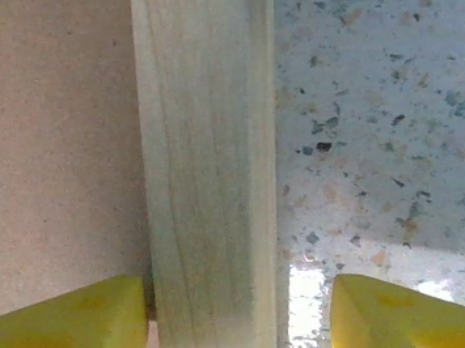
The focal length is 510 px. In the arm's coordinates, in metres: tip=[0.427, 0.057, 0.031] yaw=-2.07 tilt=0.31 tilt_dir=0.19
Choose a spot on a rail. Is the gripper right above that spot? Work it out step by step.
Rail: at (194, 51)
Going straight down, the gripper lands at: (237, 300)
Offset right in the picture ≈ -0.005 m
Offset up in the picture ≈ 0.045 m
Picture right, in the arm's axes = (cos(yaw), sin(yaw)) = (cos(-2.07), sin(-2.07)) = (-0.479, -0.878)
Picture up, in the arm's axes = (-sin(yaw), cos(yaw)) = (0.878, -0.479)
Move = offset right × picture right + offset up × picture up = -0.005 × (-0.479, -0.878) + 0.045 × (0.878, -0.479) = (0.042, -0.017) m
New position = tip + move = (0.427, 0.057) + (0.042, -0.017) = (0.469, 0.040) m
Distance to move = √(0.042² + (-0.017)²) = 0.045 m
Lined up (within 0.02 m)? 0.045 ≥ 0.02, so no
